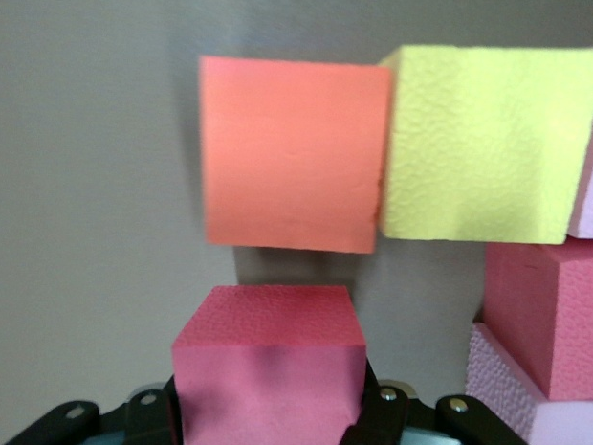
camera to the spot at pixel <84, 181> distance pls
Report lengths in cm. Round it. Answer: 19 centimeters.
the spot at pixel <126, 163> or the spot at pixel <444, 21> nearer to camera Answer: The spot at pixel <444, 21>.
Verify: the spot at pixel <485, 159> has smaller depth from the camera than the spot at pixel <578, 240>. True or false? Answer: True.
